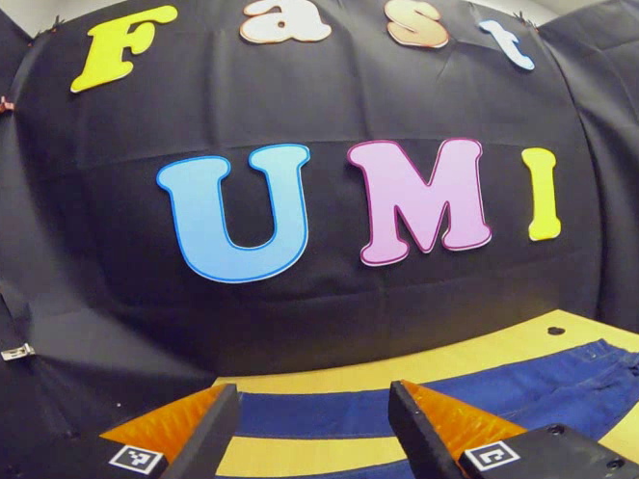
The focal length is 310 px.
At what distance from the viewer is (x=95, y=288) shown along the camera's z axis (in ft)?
1.935

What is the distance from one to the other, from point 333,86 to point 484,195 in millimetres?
500

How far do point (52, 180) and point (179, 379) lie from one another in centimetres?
67.2

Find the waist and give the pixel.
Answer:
(621, 374)

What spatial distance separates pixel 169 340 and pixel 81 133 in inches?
24.89

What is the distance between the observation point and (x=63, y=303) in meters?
0.537

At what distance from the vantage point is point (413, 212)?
2.320ft

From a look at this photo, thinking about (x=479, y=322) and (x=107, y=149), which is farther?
(x=479, y=322)

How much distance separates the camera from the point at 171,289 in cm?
62.4

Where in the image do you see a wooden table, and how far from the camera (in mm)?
[312,456], 401 mm

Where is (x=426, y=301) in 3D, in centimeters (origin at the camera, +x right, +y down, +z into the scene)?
(27.7, 18.0, 74.9)

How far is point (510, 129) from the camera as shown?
28.90 inches

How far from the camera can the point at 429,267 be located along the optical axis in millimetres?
741

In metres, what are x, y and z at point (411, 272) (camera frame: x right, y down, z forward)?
(0.227, 0.092, 0.736)

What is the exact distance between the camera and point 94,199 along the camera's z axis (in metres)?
0.573

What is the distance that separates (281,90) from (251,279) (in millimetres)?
494

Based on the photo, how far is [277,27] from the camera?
2.062ft
